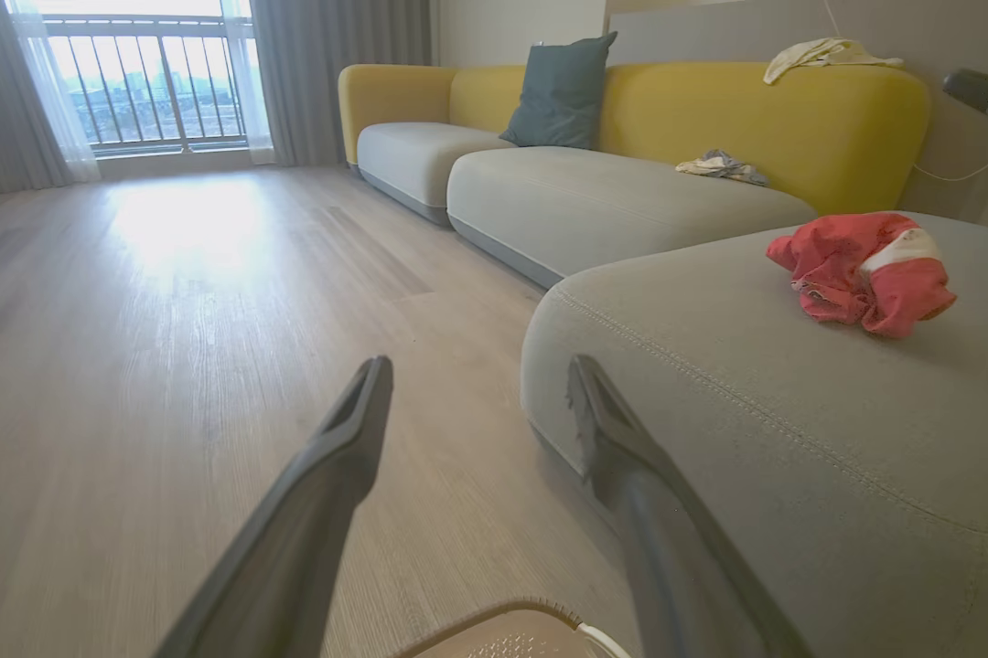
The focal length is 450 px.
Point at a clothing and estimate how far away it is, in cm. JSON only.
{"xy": [864, 263], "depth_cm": 44.9}
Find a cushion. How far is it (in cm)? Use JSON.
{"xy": [875, 453], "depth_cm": 34.0}
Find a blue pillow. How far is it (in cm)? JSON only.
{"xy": [558, 112], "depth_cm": 176.8}
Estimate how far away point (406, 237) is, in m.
1.878
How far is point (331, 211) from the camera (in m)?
2.219
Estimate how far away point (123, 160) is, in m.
2.819
